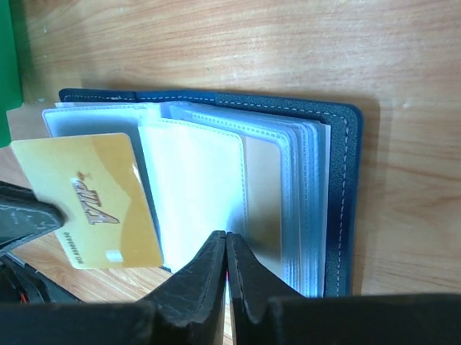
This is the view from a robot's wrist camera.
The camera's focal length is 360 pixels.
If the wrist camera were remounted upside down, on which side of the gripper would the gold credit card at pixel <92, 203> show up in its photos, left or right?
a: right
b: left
a
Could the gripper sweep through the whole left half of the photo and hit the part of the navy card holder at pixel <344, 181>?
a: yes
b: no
b
